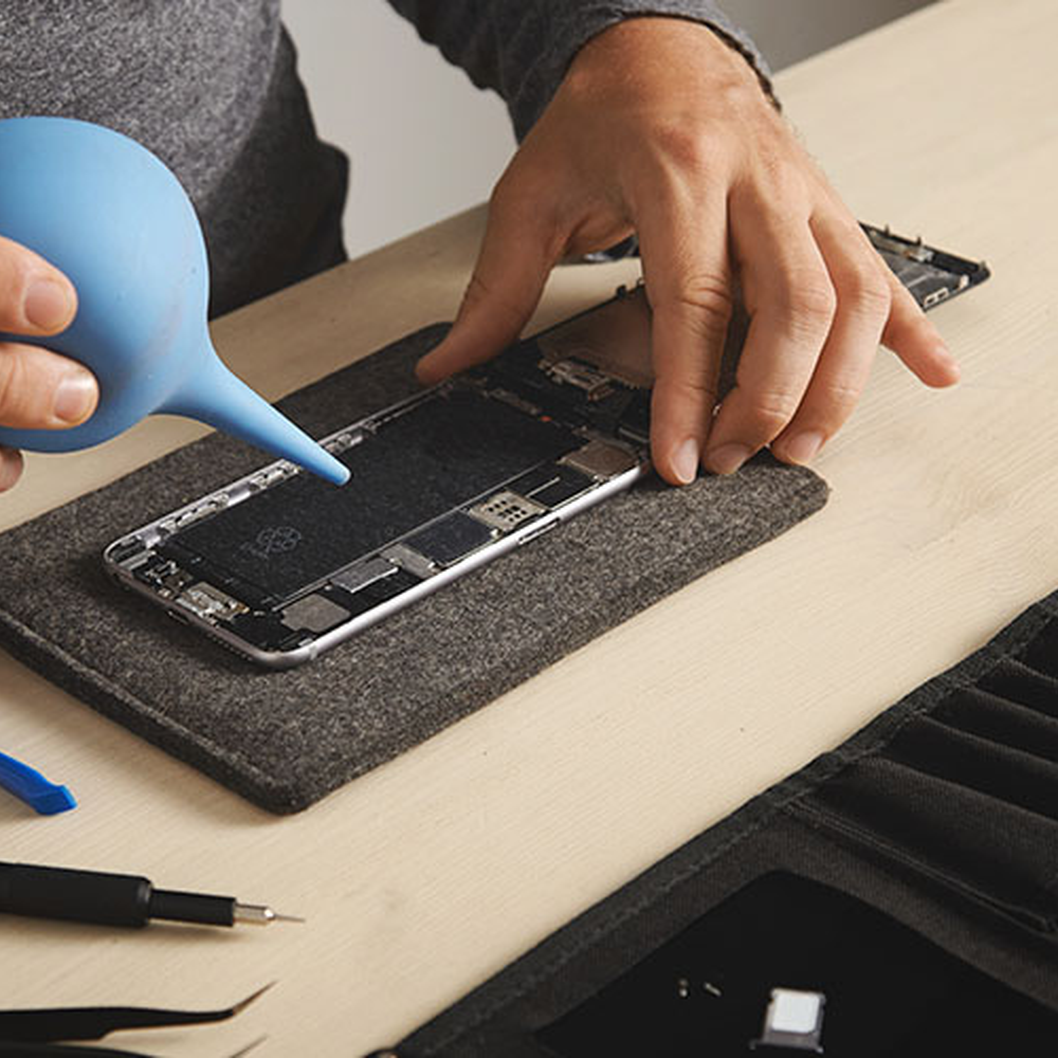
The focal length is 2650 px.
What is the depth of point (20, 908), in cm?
63.8
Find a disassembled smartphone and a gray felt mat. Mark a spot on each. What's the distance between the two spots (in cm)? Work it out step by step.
Disassembled smartphone: pixel (434, 483), depth: about 76.6 cm
Gray felt mat: pixel (365, 669), depth: about 69.7 cm
Difference across the image: about 5.3 cm
Depth difference = 76.6 - 69.7 = 6.9 cm
Distance = sqrt(difference across the image^2 + depth difference^2) = sqrt(5.3^2 + 6.9^2) = 8.7 cm
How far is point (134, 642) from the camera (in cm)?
71.3
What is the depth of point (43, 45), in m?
0.919
